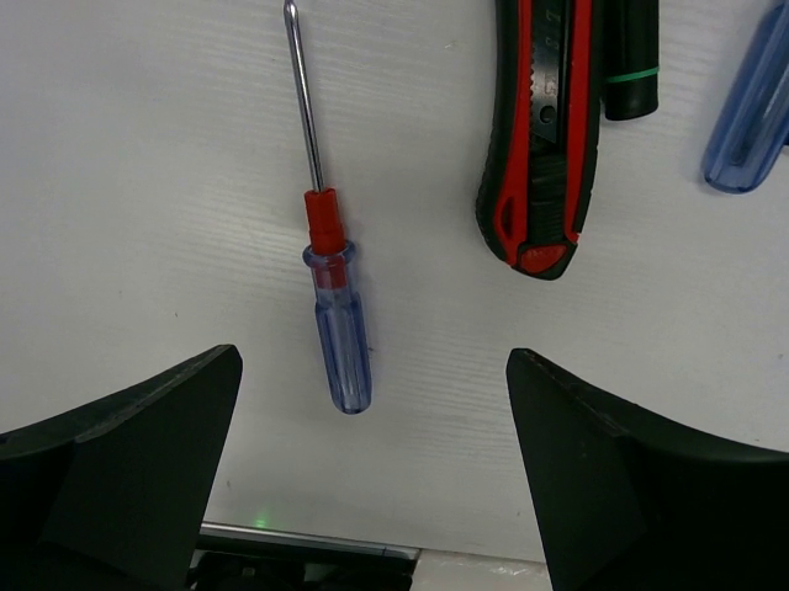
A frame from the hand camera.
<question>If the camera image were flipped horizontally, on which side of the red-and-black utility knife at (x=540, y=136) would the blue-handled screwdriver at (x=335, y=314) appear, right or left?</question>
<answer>right</answer>
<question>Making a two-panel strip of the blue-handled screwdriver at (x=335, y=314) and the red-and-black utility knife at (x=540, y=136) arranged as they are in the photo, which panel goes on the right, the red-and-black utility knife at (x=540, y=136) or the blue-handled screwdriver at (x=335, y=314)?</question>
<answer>the red-and-black utility knife</answer>
